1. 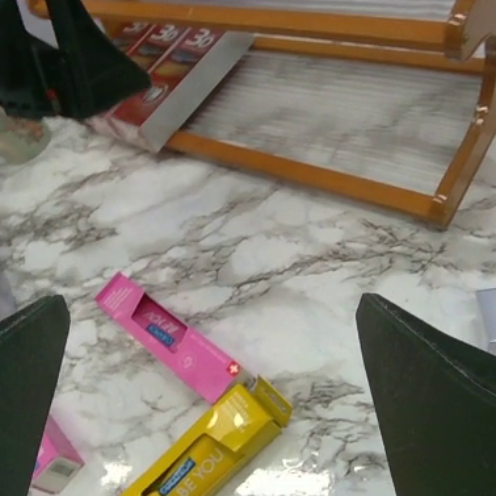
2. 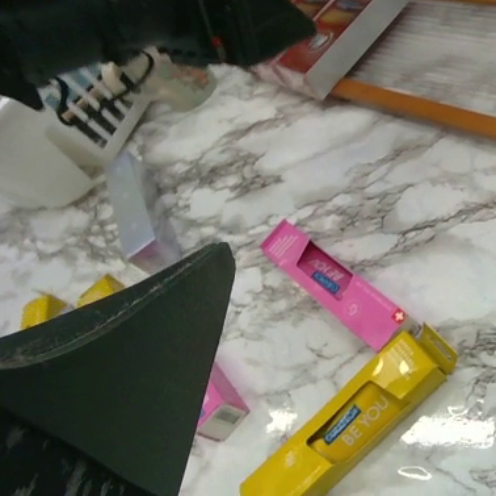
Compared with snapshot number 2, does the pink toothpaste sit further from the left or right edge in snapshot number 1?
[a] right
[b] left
[a]
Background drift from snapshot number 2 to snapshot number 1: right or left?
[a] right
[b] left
[b]
